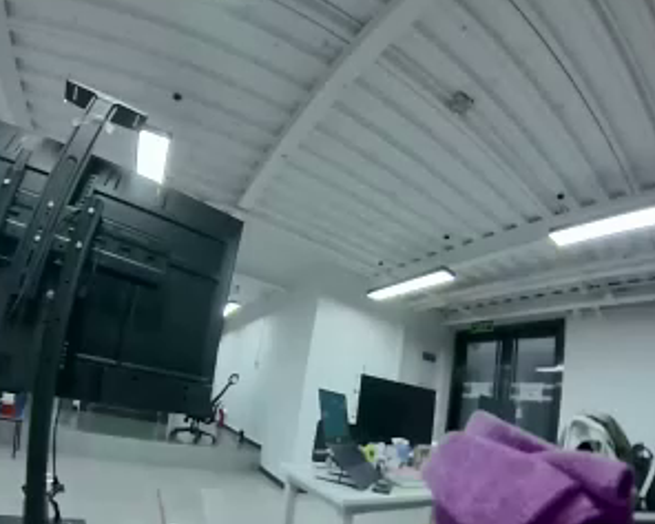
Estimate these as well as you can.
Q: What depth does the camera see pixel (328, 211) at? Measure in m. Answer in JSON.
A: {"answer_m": 3.2}
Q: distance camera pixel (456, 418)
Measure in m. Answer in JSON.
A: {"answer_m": 4.1}
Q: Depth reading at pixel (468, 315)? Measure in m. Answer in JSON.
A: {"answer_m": 4.4}
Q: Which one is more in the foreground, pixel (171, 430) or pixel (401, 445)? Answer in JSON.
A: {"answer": "pixel (401, 445)"}
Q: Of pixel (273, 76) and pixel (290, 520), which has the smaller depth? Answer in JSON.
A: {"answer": "pixel (290, 520)"}
